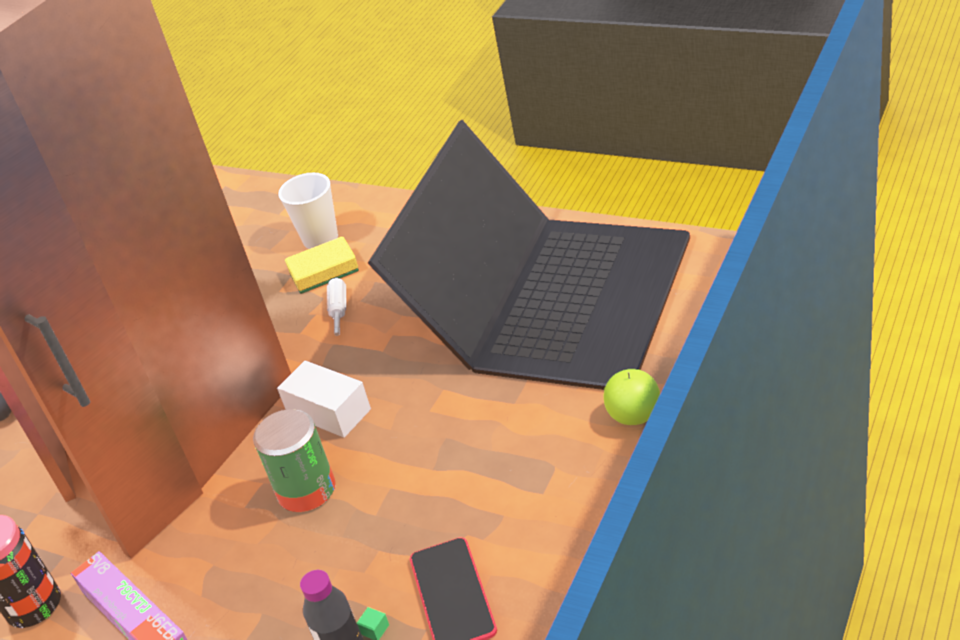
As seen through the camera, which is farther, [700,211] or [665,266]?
[700,211]

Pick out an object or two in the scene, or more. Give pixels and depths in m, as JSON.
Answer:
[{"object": "can", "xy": [294, 460], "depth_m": 1.464}, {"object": "screwdriver", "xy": [336, 302], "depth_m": 1.784}]

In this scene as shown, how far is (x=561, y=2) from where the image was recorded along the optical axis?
308.9 cm

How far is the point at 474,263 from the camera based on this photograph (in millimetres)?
1717

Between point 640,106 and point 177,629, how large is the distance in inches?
80.96

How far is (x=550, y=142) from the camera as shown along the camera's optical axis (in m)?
3.291

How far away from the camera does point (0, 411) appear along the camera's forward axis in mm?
1731

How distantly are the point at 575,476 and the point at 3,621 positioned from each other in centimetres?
69.5

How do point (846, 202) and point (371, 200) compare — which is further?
point (371, 200)

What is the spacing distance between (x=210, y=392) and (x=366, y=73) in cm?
238.7

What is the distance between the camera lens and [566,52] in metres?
3.081

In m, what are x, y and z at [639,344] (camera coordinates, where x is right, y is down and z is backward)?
(0.206, 0.032, -1.626)

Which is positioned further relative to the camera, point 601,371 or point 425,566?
point 601,371

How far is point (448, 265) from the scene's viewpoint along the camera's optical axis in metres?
1.679

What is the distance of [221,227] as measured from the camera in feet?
4.975

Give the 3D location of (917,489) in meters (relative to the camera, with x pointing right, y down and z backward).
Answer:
(0.789, 0.306, -2.267)

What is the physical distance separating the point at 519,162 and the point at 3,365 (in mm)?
1979

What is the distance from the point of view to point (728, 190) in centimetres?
303.9
